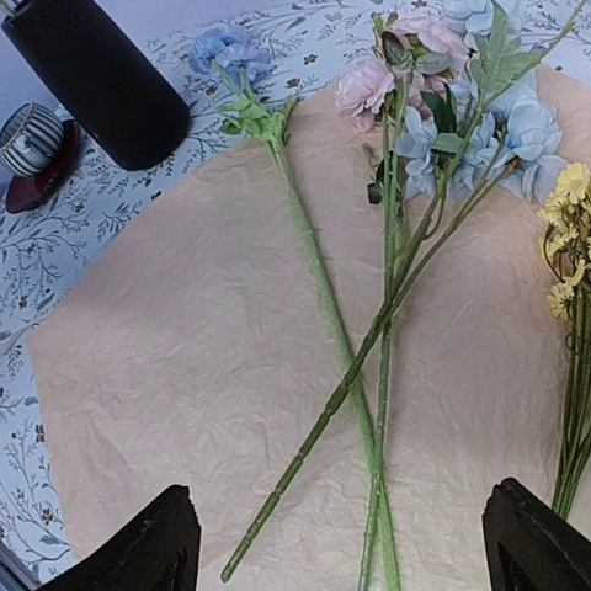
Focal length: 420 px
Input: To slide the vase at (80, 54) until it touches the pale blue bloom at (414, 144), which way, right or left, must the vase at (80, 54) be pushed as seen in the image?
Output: Right
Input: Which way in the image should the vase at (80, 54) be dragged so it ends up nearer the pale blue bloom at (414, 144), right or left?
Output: Right
